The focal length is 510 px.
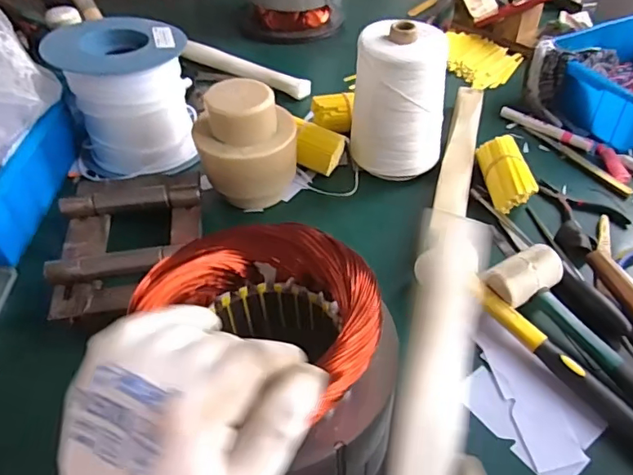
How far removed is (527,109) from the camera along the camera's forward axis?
767 millimetres

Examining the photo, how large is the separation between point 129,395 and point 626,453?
389 mm

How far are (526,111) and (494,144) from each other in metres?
0.182

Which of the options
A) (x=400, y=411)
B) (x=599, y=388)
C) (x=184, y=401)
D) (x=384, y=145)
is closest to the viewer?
(x=184, y=401)

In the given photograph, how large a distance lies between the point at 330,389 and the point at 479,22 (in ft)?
2.939

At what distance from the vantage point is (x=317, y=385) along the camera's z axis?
220mm

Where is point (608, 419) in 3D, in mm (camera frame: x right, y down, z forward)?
(251, 156, 398)

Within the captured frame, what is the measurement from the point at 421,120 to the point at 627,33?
1.623 ft

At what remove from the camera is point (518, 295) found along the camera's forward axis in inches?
18.72

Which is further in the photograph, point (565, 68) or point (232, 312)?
point (565, 68)

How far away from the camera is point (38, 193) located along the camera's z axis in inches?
24.45

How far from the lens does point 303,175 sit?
678mm

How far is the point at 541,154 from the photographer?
70.6 cm

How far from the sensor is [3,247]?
556 mm

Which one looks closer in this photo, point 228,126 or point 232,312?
point 232,312

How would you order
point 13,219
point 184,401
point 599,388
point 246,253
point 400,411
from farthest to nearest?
point 13,219
point 599,388
point 246,253
point 400,411
point 184,401

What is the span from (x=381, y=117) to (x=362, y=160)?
0.074 meters

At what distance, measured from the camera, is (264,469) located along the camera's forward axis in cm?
21.3

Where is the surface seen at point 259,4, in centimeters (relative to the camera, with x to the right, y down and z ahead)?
(-9.8, -42.2, 99.6)

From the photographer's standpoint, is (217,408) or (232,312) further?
(232,312)

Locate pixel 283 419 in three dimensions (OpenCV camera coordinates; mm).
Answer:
(-13, 77, 213)

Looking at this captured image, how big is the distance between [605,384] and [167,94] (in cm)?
59.2

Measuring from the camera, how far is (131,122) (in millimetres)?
681
